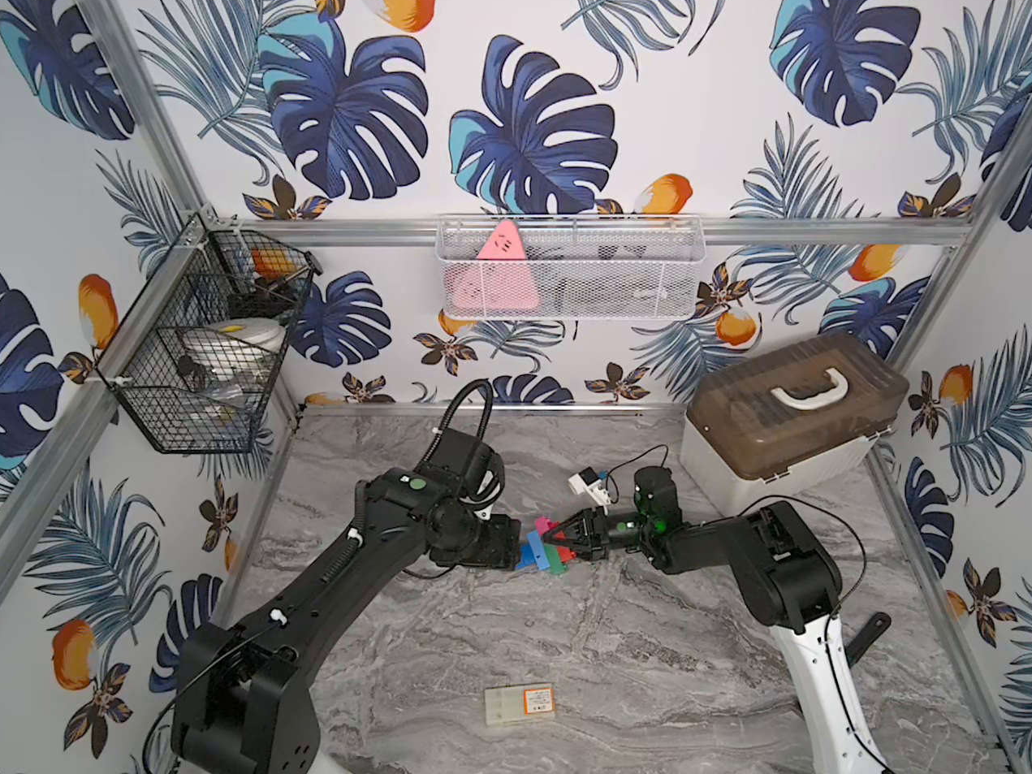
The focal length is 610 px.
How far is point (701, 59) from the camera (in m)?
0.784
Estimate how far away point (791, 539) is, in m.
0.688
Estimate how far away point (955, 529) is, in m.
1.019
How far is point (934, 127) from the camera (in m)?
0.848
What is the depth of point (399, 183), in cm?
91.1
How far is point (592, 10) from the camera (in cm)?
74.2
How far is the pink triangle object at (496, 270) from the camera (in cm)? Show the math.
Endpoints: (496, 230), (496, 309)
Actual size ≈ 11.5 cm
Apparent size = 309 - 230 = 79 px
Distance from the camera = focal length * actual size / apparent size = 610 * 11.5 / 79 = 88.8 cm
